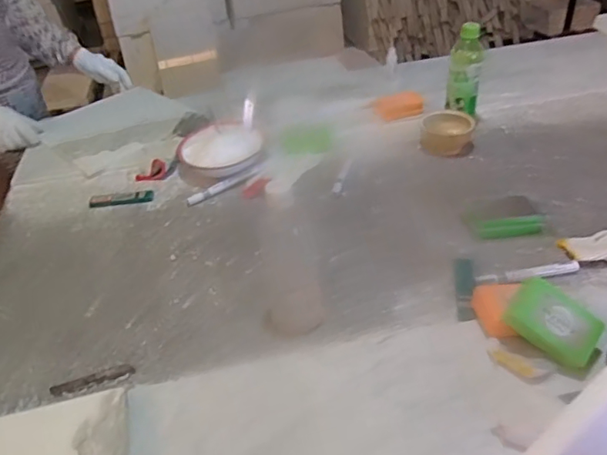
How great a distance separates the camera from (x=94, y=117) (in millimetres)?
1182

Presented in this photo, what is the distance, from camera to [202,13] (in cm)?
272.9

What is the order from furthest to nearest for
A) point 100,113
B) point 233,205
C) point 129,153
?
point 100,113
point 129,153
point 233,205

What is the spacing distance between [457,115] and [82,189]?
717 millimetres

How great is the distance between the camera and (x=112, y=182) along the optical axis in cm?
99.2

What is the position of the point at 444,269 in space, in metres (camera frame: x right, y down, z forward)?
(0.198, 0.059, 0.756)

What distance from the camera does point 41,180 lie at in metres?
1.01

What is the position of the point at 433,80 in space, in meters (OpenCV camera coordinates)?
(0.301, -0.342, 1.245)

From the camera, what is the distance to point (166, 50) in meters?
2.72

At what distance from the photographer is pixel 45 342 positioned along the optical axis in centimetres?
69.1

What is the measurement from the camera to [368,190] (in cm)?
91.3

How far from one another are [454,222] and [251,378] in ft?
1.33

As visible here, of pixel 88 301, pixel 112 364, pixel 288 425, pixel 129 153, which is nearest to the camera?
pixel 288 425

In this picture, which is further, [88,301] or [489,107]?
[489,107]

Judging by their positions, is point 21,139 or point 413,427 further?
point 21,139

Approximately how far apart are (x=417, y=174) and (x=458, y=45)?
9.97 inches

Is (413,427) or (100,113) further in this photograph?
(100,113)

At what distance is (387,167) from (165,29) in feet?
7.01

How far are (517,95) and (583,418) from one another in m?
1.14

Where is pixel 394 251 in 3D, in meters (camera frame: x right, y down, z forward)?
(0.135, 0.035, 0.796)

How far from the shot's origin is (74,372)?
654 mm

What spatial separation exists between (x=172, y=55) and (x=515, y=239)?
7.772 ft

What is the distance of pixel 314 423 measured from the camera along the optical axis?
57.5 cm
